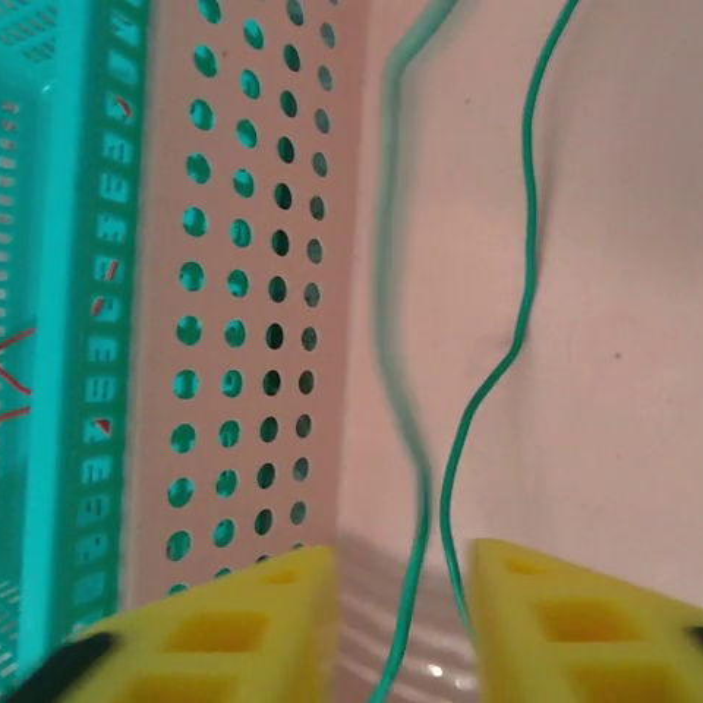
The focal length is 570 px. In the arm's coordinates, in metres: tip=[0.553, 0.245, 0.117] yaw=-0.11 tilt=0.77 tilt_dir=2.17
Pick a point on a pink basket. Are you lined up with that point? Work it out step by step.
Pink basket: at (240, 292)
Where the gripper would land if lowered vertically: (561, 498)
Offset right in the image ~ -0.078 m
Offset up in the image ~ 0.062 m
Image right, in the arm's axes = (cos(yaw), sin(yaw)) = (cos(-0.11), sin(-0.11)) = (0.994, -0.110)
Image up, in the arm's axes = (-sin(yaw), cos(yaw)) = (0.110, 0.994)
Move = offset right * image right + offset up * image up = -0.078 * (0.994, -0.110) + 0.062 * (0.110, 0.994) = (-0.071, 0.070) m
Target = tip + move = (0.553, 0.245) + (-0.071, 0.070) = (0.482, 0.315) m
Distance to move = sqrt((-0.071)**2 + 0.070**2) = 0.100 m
Lined up (within 0.02 m)? 0.100 >= 0.02, so no
